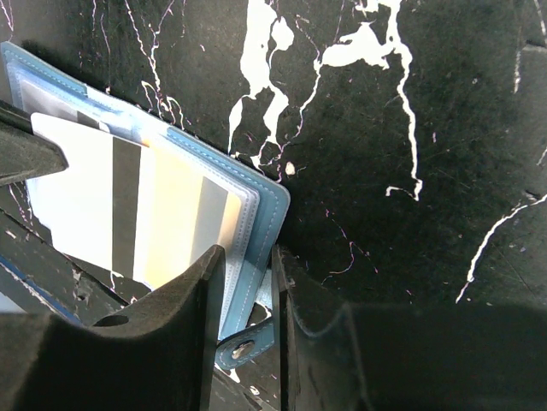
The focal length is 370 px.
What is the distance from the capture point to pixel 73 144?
6.28 inches

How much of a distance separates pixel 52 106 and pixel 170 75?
0.066 meters

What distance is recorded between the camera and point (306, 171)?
5.08 inches

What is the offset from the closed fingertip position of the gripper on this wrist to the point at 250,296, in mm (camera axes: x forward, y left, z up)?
(17, -1, -22)

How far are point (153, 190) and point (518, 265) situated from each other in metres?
0.136

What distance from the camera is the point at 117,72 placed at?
15.1 centimetres

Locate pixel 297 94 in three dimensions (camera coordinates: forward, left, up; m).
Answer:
(0.118, -0.007, 0.035)

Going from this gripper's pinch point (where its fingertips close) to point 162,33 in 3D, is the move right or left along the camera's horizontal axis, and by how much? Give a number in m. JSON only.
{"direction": "left", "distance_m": 0.029}

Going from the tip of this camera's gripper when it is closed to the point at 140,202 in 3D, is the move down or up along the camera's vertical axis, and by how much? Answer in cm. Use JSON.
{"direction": "up", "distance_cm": 2.0}

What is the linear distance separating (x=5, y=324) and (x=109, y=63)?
0.144 metres

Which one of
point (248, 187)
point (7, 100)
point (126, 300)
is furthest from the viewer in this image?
point (126, 300)

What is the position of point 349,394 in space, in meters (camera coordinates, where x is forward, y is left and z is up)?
(0.039, -0.008, -0.020)

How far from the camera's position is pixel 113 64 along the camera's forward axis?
150 mm

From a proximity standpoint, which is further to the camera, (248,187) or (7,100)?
(7,100)

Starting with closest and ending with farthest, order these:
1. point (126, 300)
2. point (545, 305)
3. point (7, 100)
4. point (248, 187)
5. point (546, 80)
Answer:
point (546, 80) → point (545, 305) → point (248, 187) → point (7, 100) → point (126, 300)

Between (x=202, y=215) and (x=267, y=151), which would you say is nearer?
(x=267, y=151)

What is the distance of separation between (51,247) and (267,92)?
224mm

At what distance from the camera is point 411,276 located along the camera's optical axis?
5.02 inches

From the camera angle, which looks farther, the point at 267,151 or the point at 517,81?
the point at 267,151

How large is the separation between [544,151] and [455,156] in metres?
0.020

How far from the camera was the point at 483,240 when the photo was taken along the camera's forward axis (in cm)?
11.0

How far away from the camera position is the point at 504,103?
0.305 feet

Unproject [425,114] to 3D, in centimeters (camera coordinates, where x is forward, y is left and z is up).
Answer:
(10.3, -4.2, 2.5)

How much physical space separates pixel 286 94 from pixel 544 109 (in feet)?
0.226

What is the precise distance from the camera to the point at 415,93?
102 mm

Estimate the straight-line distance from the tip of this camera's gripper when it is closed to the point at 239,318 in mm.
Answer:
43

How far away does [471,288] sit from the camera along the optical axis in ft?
0.390
